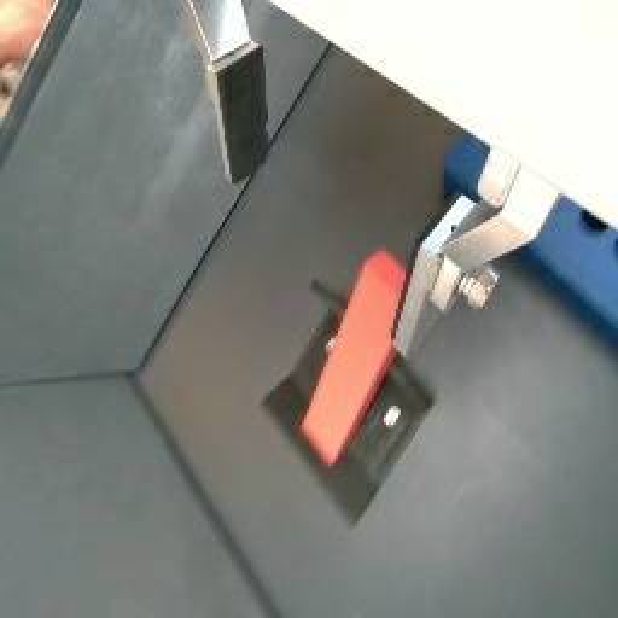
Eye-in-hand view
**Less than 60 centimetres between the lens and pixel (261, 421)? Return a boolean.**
true

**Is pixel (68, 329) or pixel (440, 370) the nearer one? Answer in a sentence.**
The nearer to the camera, of pixel (68, 329) and pixel (440, 370), is pixel (440, 370).

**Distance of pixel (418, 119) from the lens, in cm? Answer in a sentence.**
Looking through the camera, pixel (418, 119) is about 37.4 centimetres away.

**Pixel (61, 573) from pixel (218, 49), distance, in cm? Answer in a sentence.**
Pixel (218, 49) lies at a distance from pixel (61, 573) of about 39.6 centimetres.

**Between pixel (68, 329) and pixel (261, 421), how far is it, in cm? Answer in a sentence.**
Pixel (261, 421) and pixel (68, 329) sit about 24.2 centimetres from each other.

